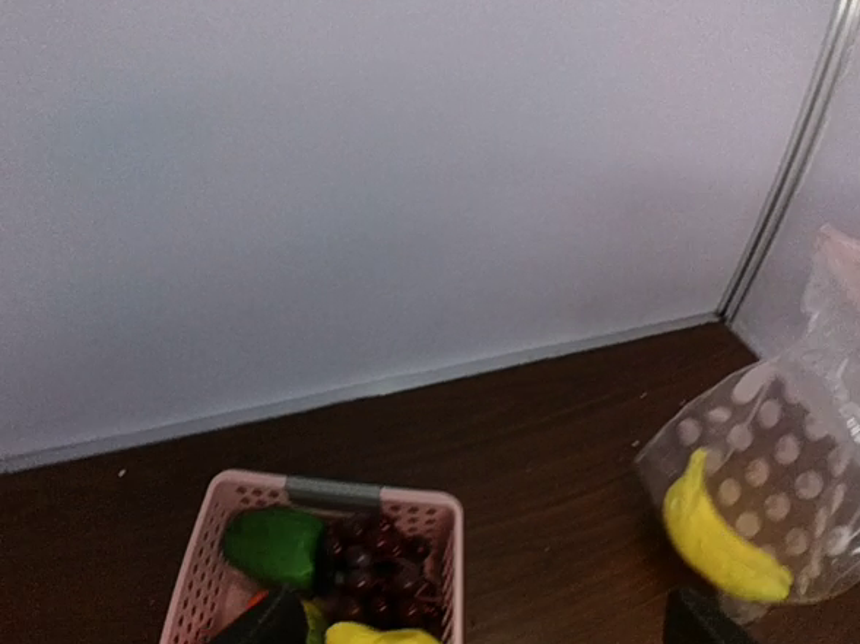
Query: Based on this photo, does the end effector appear left of the pink basket near column 212, row 593?
Result: no
Query: Is a 30 cm forward movement of the gripper going to overshoot the pink basket near column 212, row 593 with the fingertips?
Result: yes
